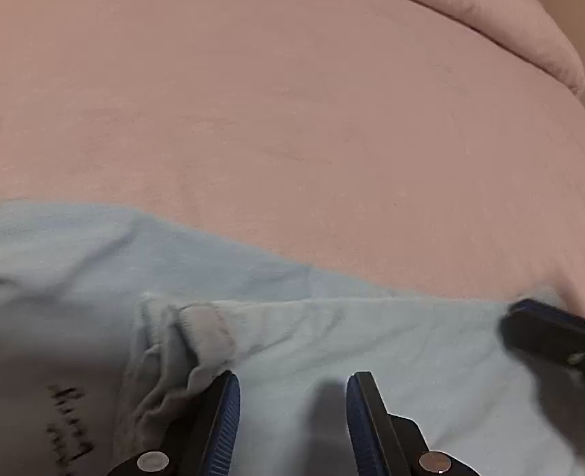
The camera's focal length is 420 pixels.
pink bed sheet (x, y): column 159, row 83
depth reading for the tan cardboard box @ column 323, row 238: not in this picture
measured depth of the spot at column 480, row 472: 13 cm
